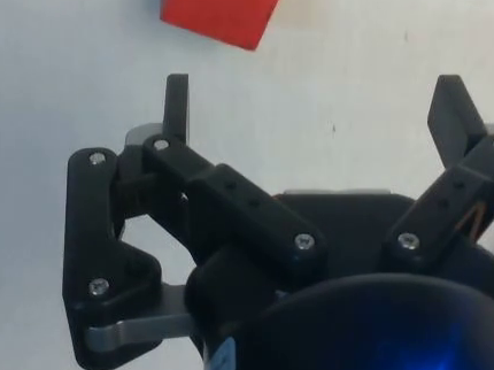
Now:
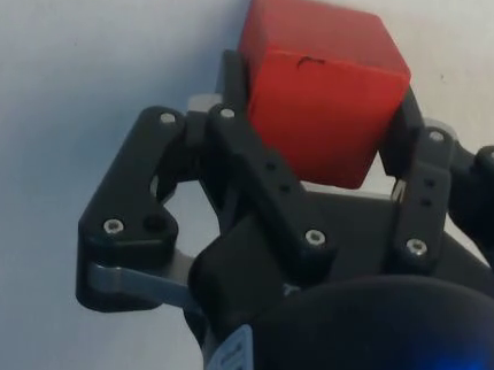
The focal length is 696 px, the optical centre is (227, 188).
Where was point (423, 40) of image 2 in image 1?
out of view
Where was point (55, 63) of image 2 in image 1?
out of view
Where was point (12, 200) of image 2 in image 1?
out of view
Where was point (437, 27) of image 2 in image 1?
out of view
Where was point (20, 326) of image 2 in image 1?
out of view
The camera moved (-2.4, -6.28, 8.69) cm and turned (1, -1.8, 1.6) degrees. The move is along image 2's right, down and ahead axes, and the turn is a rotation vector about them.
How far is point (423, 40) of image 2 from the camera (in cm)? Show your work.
Match in image 1: out of view, so can't triangulate
Depth by eye: about 28.3 cm
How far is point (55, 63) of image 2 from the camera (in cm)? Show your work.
Match in image 1: out of view, so can't triangulate
Depth by eye: about 27.9 cm
